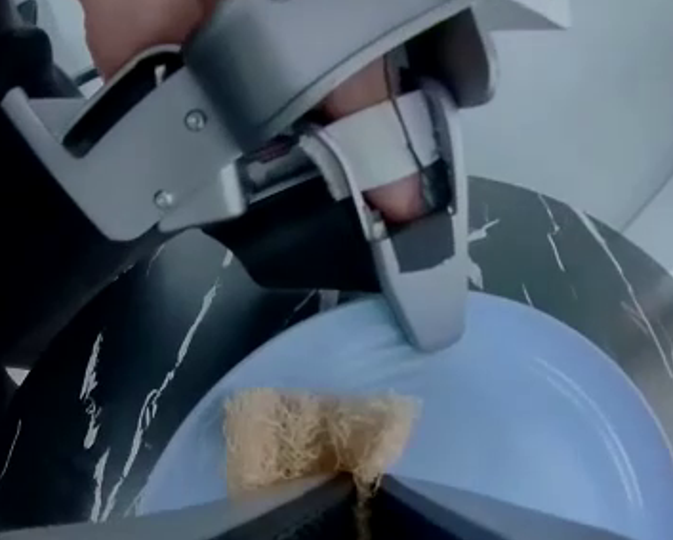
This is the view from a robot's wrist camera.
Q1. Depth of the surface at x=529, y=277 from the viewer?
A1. Maybe 7.7 in.

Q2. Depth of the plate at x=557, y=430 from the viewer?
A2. Maybe 4.2 in.

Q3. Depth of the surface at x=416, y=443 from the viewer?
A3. Maybe 4.3 in.

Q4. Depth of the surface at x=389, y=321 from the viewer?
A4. Maybe 5.0 in.

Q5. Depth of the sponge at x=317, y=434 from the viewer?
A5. Maybe 3.5 in.

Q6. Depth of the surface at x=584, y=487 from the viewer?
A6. Maybe 3.5 in.

